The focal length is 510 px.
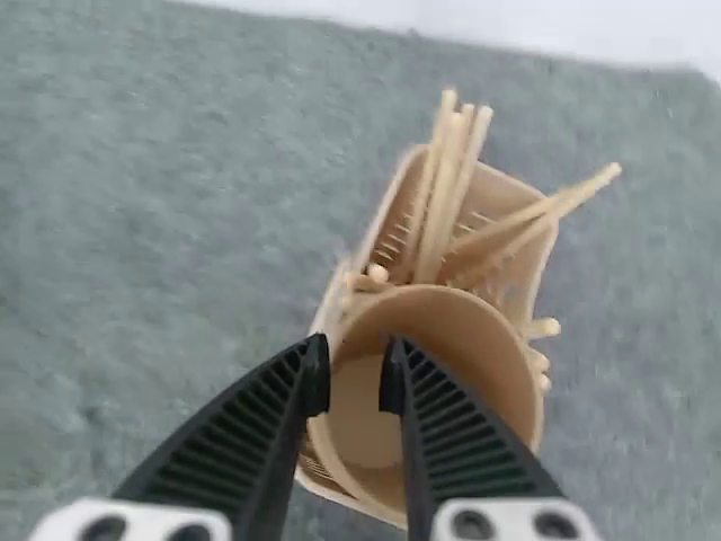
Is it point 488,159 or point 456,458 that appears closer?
point 456,458

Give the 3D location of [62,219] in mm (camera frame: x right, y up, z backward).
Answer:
(-191, 30, -337)

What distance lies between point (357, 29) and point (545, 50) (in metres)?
0.173

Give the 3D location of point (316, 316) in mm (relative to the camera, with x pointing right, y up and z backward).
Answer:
(-26, -35, -349)

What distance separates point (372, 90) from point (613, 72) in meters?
0.232

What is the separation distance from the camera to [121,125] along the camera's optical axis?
14.31 inches

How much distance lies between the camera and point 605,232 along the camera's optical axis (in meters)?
0.416

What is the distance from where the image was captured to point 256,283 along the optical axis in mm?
348

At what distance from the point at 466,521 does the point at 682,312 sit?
410 mm

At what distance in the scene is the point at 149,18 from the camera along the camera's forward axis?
0.392 meters

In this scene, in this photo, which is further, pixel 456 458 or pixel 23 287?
pixel 23 287

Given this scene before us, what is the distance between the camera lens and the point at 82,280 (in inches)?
12.93

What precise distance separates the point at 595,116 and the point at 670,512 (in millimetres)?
318

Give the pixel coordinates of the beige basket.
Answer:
(503,230)

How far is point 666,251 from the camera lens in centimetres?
42.1

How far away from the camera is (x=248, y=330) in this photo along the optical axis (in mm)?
338

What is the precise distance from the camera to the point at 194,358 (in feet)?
1.074

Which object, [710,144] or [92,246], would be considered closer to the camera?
[92,246]
